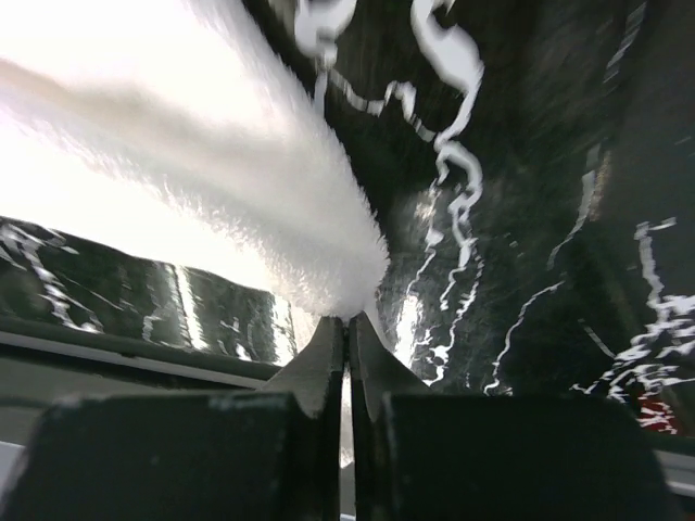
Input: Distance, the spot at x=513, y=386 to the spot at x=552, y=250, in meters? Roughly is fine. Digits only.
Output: 0.09
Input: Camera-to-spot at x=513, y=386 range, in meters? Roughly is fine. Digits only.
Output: 0.23
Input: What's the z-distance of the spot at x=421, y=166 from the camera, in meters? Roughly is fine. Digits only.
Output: 0.16
